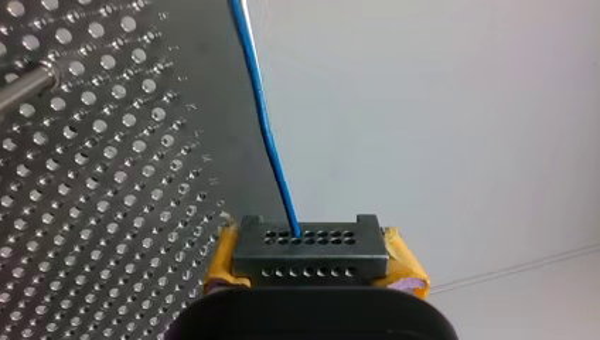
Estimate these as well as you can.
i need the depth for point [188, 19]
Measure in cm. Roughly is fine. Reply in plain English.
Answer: The range from the camera to point [188, 19] is 27 centimeters.
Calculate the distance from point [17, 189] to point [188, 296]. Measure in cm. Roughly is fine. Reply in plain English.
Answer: The real-world distance between point [17, 189] and point [188, 296] is approximately 16 centimeters.
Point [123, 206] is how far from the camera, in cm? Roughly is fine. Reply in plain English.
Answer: In camera coordinates, point [123, 206] has a depth of 32 centimeters.
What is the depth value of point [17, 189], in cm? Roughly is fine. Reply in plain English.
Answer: From where the picture was taken, point [17, 189] is about 30 centimeters away.
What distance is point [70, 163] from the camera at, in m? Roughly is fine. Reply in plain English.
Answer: The distance from the camera to point [70, 163] is 0.30 meters.
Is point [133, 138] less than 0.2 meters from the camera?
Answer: Nope
